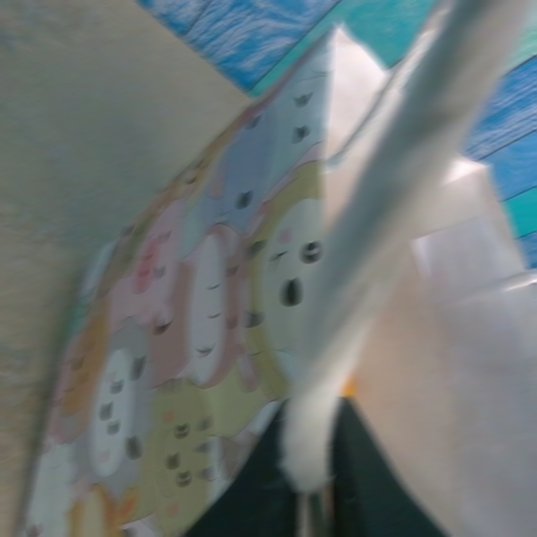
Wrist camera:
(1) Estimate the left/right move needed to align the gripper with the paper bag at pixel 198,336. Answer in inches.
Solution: left: 1.5 inches
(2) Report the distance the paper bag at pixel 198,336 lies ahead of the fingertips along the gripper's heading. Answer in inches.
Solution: 1.9 inches
